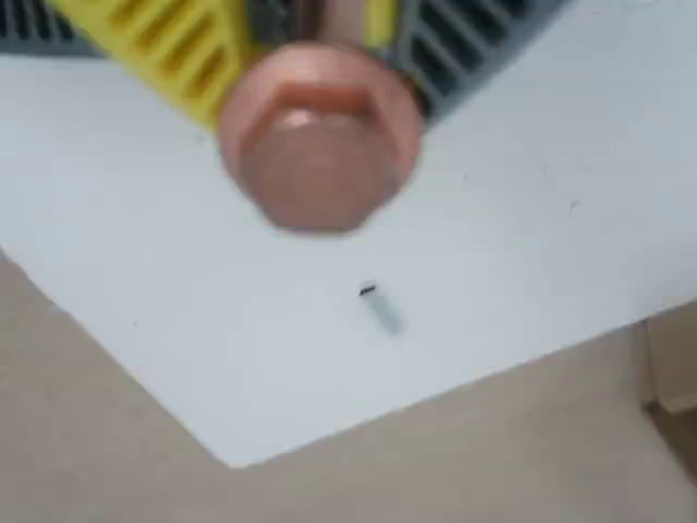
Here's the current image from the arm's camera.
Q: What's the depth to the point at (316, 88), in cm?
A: Maybe 6.9cm.
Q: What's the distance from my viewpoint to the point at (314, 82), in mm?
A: Depth: 69mm.
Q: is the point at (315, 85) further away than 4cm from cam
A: yes
